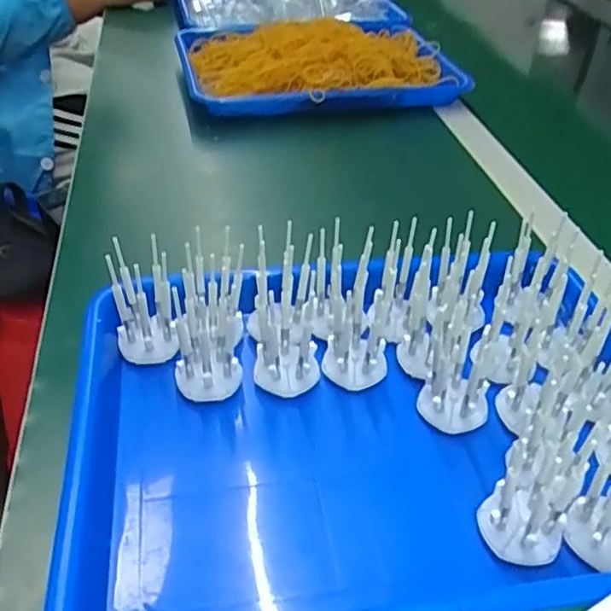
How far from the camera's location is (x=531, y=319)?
0.399 metres

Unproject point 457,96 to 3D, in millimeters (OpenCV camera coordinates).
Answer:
(180, -248, 762)

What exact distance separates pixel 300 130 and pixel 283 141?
2.2 centimetres

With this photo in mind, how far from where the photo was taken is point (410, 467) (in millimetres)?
350

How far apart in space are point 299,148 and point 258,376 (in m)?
0.416

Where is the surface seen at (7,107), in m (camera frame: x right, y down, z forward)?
(-0.474, -0.314, 1.022)

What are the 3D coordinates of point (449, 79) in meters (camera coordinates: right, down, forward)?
(0.169, -0.266, 0.757)

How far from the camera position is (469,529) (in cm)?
31.6

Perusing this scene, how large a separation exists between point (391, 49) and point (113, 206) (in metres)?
0.392

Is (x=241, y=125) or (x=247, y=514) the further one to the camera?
(x=241, y=125)

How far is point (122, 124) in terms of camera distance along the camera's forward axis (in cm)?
66.1

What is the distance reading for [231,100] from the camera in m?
0.687

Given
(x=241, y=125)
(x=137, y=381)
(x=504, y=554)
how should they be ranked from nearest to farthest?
1. (x=504, y=554)
2. (x=137, y=381)
3. (x=241, y=125)

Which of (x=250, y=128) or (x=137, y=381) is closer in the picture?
(x=137, y=381)

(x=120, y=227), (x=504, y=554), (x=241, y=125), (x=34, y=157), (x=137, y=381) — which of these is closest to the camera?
(x=504, y=554)

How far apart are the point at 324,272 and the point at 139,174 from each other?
40.3cm

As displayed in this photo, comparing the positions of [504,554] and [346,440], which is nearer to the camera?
[504,554]

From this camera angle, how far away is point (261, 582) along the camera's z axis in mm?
294

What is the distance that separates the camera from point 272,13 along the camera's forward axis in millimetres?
914

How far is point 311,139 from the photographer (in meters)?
0.726

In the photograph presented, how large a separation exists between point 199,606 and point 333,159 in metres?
0.569

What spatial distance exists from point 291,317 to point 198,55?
0.556m

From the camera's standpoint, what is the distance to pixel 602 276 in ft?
1.244
